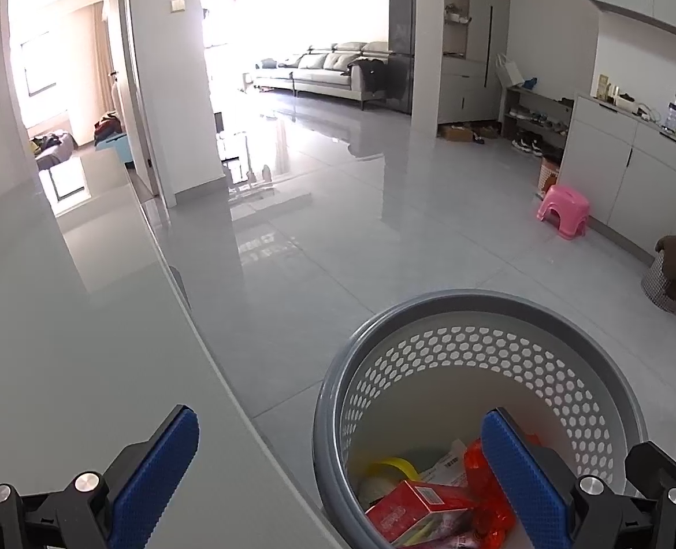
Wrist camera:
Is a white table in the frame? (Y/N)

Y

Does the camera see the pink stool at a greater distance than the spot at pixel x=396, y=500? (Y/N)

Y

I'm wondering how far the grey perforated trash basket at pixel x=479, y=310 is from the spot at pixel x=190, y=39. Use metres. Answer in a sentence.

In the real scene, the spot at pixel x=190, y=39 and the grey perforated trash basket at pixel x=479, y=310 are separated by 2.21 meters, point to point.

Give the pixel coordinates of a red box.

x=415, y=512

